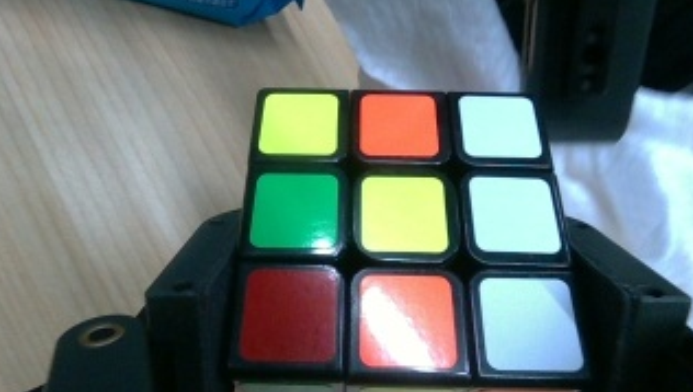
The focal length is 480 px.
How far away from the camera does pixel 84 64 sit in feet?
0.60

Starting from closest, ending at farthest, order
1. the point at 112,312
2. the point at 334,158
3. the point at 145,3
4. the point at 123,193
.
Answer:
the point at 334,158 → the point at 112,312 → the point at 123,193 → the point at 145,3

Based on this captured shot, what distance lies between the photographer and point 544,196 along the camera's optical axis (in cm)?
7.6

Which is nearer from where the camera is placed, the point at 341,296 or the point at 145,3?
the point at 341,296

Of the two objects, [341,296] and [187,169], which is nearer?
[341,296]

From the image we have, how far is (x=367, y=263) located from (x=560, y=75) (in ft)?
0.23

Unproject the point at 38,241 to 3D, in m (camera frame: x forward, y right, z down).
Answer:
(0.139, -0.091, 0.014)

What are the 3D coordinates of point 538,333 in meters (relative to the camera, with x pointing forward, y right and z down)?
(0.065, 0.026, 0.019)

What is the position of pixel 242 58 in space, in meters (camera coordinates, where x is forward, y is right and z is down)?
(0.240, -0.051, -0.068)

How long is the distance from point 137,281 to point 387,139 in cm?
10.7

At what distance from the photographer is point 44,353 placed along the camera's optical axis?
4.92 inches

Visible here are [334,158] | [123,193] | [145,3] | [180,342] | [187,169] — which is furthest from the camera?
[145,3]

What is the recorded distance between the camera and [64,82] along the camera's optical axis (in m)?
0.17

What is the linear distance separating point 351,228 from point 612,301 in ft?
0.12

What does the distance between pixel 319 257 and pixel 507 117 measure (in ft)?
0.14

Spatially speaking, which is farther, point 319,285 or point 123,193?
point 123,193

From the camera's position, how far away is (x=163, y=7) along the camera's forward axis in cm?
22.5

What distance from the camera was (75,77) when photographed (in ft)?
0.58

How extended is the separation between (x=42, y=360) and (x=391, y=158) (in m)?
0.11

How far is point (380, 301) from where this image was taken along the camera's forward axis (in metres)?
0.07

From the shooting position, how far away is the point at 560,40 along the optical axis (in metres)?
0.10

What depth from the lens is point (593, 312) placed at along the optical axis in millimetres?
66

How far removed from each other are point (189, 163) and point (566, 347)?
0.513ft
